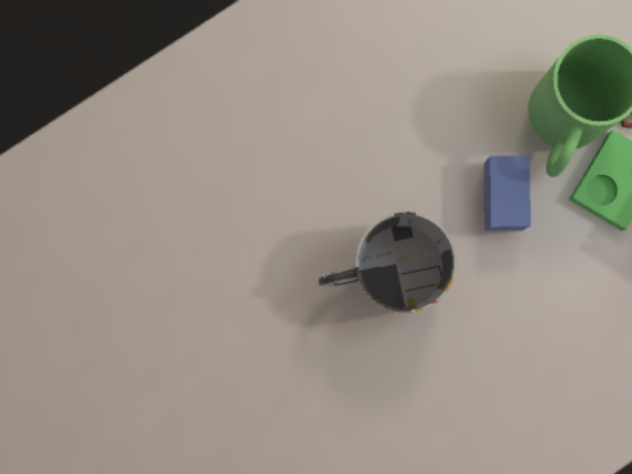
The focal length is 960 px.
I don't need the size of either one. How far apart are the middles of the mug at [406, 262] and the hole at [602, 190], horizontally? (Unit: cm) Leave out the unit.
18.5
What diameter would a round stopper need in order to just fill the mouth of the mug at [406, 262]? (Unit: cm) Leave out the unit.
7.6
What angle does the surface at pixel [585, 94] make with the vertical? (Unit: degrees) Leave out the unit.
90
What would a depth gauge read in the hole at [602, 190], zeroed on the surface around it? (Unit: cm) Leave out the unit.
0.8
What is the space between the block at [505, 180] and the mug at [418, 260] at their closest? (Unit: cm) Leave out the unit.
4.0
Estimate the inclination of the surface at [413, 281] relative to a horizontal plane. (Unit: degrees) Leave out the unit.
0
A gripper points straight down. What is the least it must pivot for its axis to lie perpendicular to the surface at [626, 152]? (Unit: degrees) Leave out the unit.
0
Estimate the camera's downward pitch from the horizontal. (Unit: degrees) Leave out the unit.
85
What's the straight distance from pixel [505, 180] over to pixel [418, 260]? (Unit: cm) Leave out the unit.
10.3
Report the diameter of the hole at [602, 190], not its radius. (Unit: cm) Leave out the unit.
2.7
